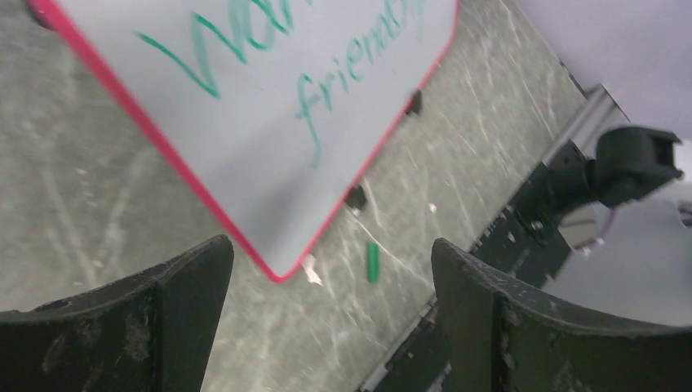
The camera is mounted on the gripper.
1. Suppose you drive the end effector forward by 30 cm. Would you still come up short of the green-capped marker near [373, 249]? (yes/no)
no
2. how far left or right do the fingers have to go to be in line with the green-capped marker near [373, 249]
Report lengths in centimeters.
3.6 cm right
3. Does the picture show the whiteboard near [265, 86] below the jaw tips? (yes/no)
no
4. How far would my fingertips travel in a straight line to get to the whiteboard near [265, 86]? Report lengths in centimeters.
11.4 cm
